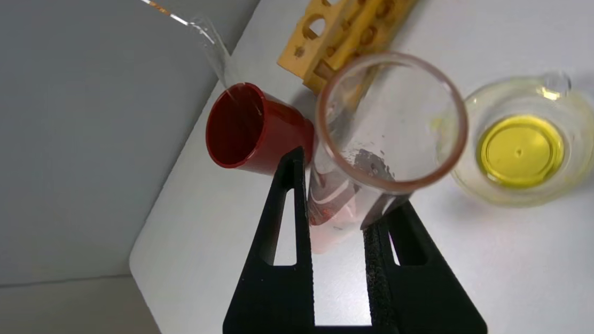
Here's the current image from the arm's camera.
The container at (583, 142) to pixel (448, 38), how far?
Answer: Approximately 13.6 cm.
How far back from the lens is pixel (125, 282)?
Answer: Approximately 59.8 cm.
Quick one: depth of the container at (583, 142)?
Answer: Approximately 23.7 cm.
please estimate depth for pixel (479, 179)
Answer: Approximately 27.1 cm.
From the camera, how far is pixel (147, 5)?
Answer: Approximately 39.4 cm.
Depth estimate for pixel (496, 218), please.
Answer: Approximately 26.0 cm.
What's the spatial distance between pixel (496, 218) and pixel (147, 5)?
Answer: Approximately 41.5 cm.
